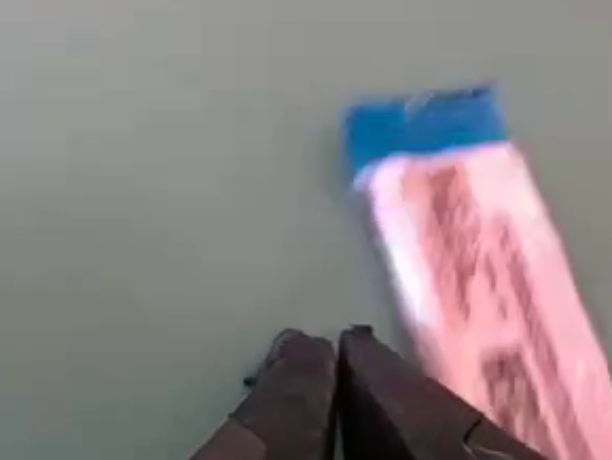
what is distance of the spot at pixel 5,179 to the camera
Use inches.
4.3 in
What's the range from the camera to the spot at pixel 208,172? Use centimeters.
12.0 cm
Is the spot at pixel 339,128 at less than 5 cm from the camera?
no
